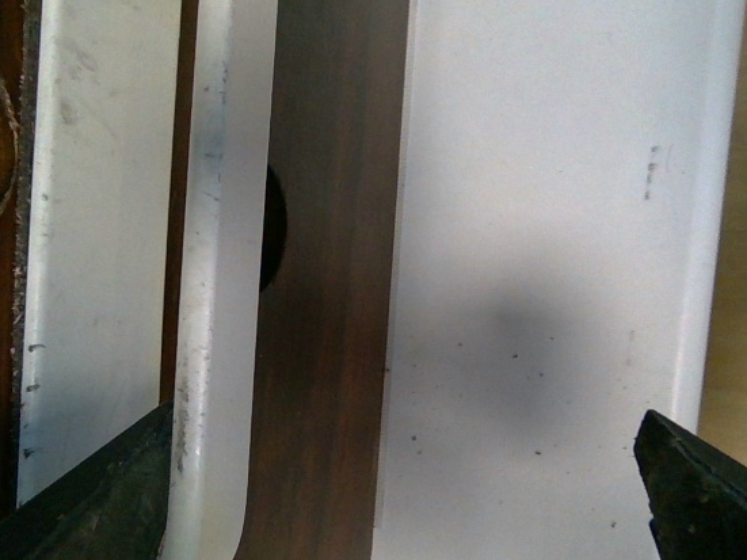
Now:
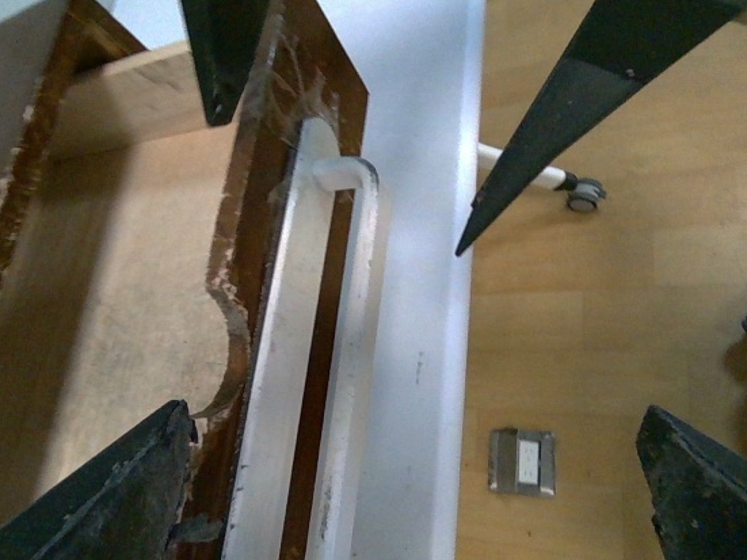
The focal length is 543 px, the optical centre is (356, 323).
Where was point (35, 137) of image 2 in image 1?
out of view
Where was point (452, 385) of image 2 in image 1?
[712, 200]
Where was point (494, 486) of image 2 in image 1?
hidden
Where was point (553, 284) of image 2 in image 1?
hidden
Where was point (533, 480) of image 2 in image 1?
hidden
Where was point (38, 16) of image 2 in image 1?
out of view
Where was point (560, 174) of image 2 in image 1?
out of view
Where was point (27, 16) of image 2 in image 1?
out of view
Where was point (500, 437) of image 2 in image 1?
hidden
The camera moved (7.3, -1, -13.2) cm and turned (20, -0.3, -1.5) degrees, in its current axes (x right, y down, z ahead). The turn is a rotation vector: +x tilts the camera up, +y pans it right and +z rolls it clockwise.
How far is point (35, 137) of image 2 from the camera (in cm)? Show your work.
Match in image 1: out of view, so can't triangulate
Depth ≈ 23.0 cm
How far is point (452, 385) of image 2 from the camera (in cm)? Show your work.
Match in image 1: (712, 200)
Lens distortion: small
Corrected for the turn = (712, 200) rotated by (-20, 0.3, 1.5) degrees = (712, 401)
Disparity in x = 712 - 452 = 260 px
Pixels from centre = 712 - 356 = 356 px
Depth = (focal length · move right - pixels from centre · move ahead) / disparity = (543 · 7.3 - 356 · (-13.2)) / 260 = (3963.9 - (-4699.2)) / 260 = 8663.1 / 260 = 33.3 cm
